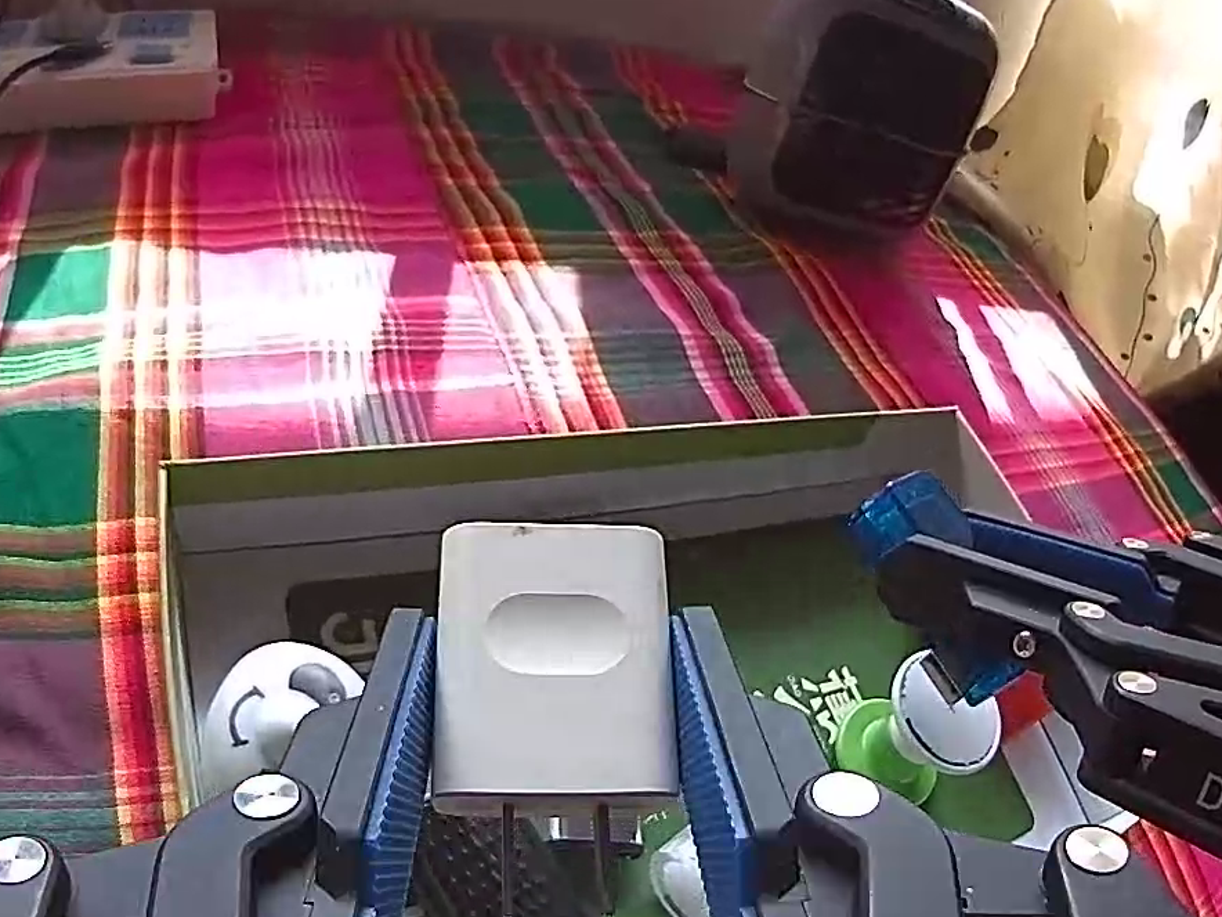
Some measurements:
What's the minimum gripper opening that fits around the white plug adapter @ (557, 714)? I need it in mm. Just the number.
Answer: 31
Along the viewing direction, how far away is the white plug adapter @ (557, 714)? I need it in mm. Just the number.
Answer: 105
